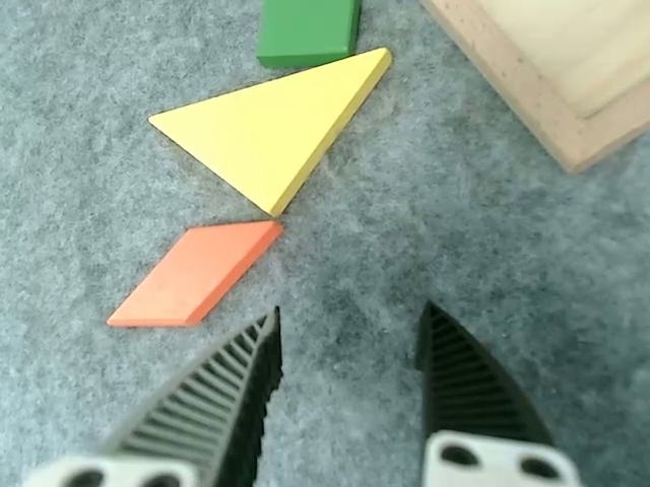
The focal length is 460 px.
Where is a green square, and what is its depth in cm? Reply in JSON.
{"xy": [308, 30], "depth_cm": 16.4}
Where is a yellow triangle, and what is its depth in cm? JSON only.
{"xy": [273, 133], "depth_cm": 16.2}
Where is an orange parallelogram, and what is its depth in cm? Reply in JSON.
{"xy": [193, 273], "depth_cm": 16.4}
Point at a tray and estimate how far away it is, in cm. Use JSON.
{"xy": [533, 87], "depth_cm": 14.2}
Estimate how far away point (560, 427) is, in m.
0.13
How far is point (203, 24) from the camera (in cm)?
19.3
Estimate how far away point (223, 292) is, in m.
0.16
